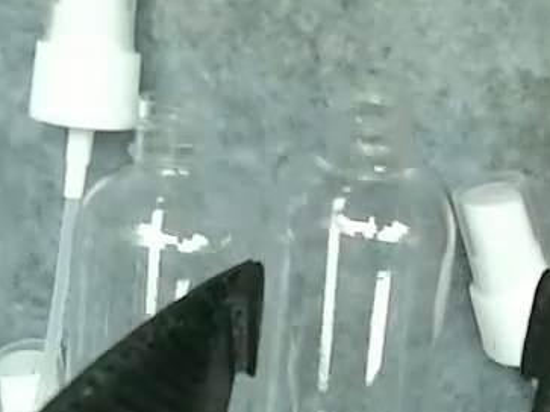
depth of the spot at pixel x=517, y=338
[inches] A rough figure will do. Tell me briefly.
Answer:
6 inches, roughly.
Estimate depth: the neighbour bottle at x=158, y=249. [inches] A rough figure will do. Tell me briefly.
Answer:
I'd estimate 7 inches.
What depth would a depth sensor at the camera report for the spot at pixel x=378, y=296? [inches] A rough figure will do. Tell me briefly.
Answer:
I'd estimate 7 inches.
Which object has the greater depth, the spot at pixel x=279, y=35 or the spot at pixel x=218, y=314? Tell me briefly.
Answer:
The spot at pixel x=279, y=35.
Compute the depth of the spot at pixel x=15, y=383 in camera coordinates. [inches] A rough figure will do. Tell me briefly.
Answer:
Roughly 7 inches from the viewpoint.
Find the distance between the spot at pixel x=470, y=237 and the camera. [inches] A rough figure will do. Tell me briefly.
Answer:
That's 6 inches.
